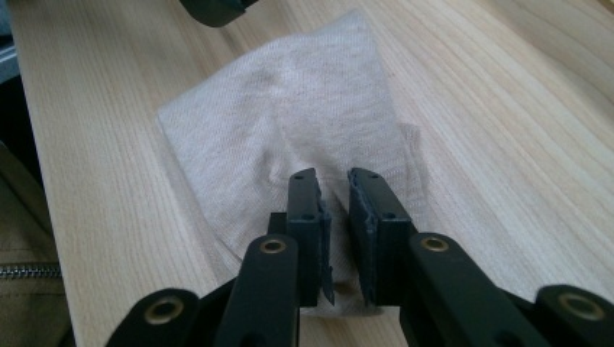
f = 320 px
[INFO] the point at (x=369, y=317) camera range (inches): 3.6
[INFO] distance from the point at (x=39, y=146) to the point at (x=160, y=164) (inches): 2.4
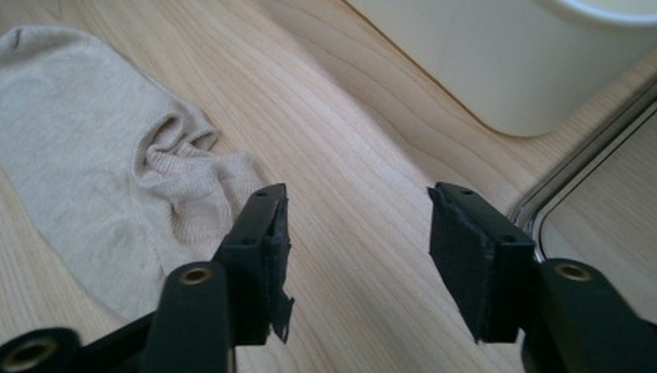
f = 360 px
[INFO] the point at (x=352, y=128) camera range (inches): 7.0
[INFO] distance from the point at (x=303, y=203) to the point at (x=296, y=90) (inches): 2.5
